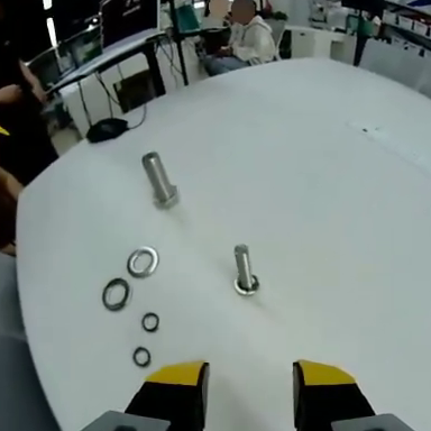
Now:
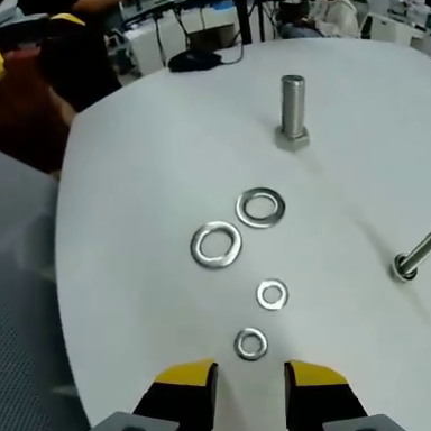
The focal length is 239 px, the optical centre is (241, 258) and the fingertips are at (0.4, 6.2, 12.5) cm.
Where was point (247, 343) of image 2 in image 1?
[139, 357]
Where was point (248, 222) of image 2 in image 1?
[135, 274]
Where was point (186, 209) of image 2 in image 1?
[94, 268]
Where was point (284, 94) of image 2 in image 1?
[147, 170]
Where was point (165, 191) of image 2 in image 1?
[84, 259]
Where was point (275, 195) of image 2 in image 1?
[152, 252]
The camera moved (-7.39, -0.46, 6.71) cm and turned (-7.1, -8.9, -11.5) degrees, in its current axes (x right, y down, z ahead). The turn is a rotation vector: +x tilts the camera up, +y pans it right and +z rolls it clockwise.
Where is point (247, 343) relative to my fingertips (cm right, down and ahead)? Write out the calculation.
Same point in image 1: (139, 357)
Lens distortion: too large to triangulate
Estimated depth ≈ 13.3 cm
Right of the camera ≈ 0.4 cm
Down from the camera ≈ 4.9 cm
From the fingertips = (right, down, depth) - fingertips = (0.4, 4.9, 13.3) - (0.4, 6.2, 12.5) = (0.0, -1.3, 0.8) cm
Is that point where the fingertips would close? maybe
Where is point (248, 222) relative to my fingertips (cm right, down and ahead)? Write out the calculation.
Same point in image 1: (135, 274)
Lens distortion: too large to triangulate
Estimated depth ≈ 16.7 cm
Right of the camera = (x - centre x) * depth / focal length = (248 - 241) * 16.7 / 239 = 0.5 cm
Down from the camera = (y - centre y) * depth / focal length = (222 - 258) * 16.7 / 239 = -2.5 cm
From the fingertips = (right, down, depth) - fingertips = (0.5, -2.5, 16.7) - (0.4, 6.2, 12.5) = (0.1, -8.7, 4.2) cm
Is that point where the fingertips would close? no
